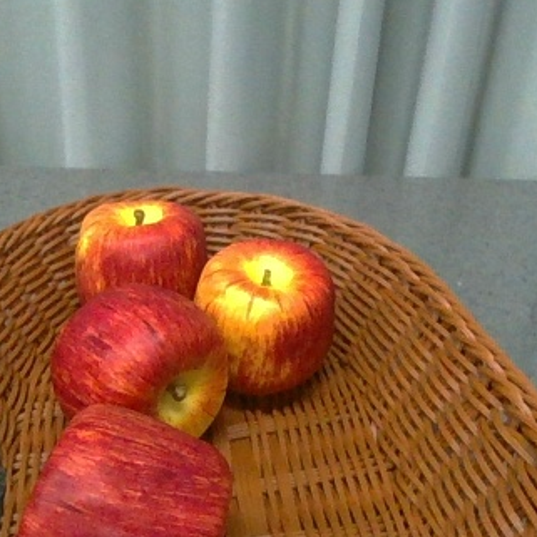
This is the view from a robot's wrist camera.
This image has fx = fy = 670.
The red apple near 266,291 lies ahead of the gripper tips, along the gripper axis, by 0.174 m.
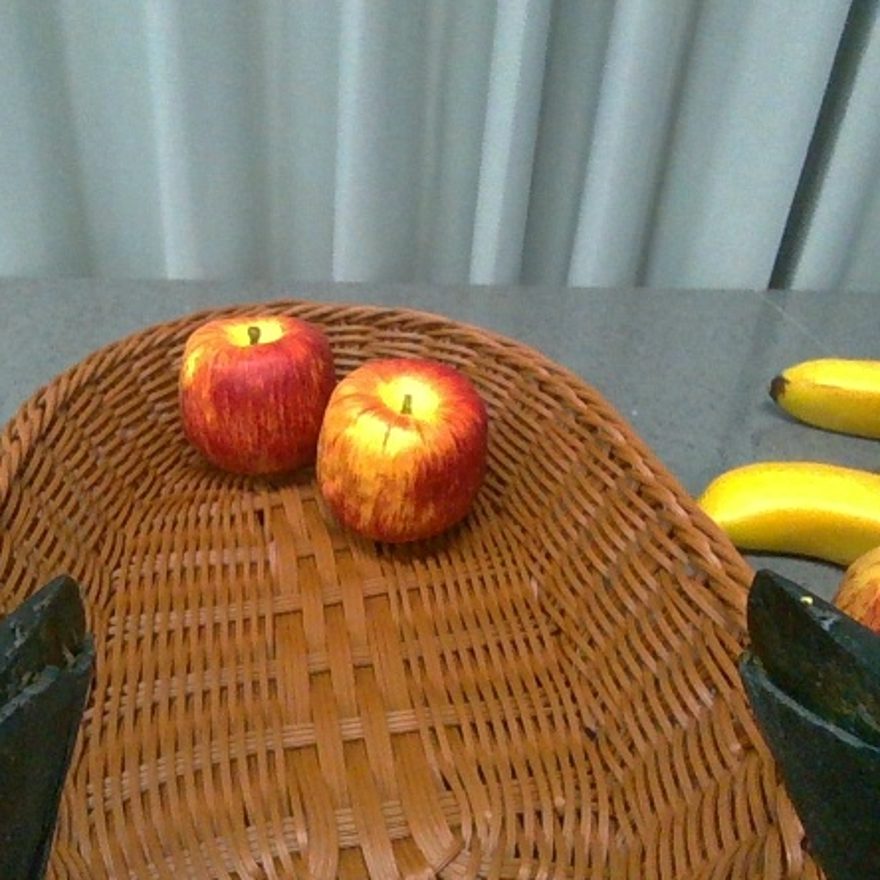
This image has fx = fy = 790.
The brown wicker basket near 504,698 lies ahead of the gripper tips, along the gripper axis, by 0.102 m.
